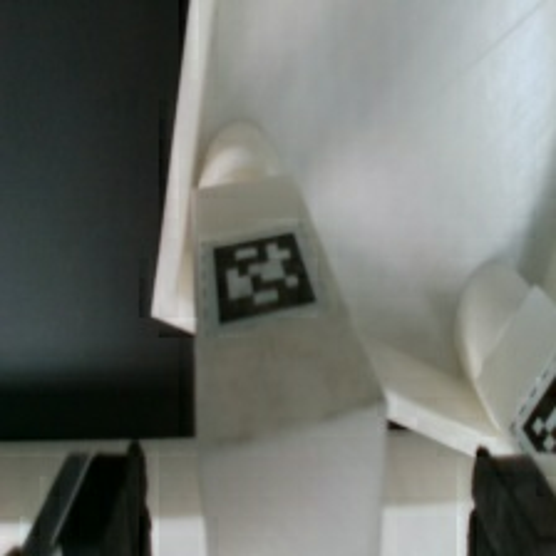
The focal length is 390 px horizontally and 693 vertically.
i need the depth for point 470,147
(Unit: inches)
6.4 in from the camera.
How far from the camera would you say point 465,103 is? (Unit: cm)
That's 15.9 cm.
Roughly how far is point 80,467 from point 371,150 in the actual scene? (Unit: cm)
Estimated: 12.2 cm.
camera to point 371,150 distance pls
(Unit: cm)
It's roughly 15.9 cm from the lens.
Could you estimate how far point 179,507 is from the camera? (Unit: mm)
It's 161 mm away.
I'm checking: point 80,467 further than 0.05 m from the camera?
yes
